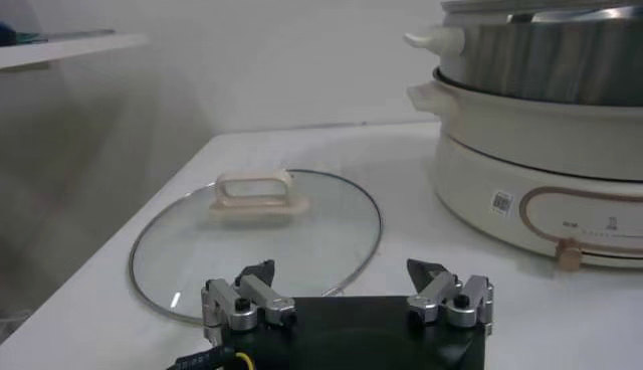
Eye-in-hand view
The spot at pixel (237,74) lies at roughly 667 mm from the camera.
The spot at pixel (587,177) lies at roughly 258 mm from the camera.
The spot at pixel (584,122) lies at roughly 240 mm from the camera.
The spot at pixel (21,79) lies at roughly 688 mm from the camera.
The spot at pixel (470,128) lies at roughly 316 mm from the camera.
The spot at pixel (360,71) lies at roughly 655 mm from the camera.
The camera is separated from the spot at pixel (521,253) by 322 mm.
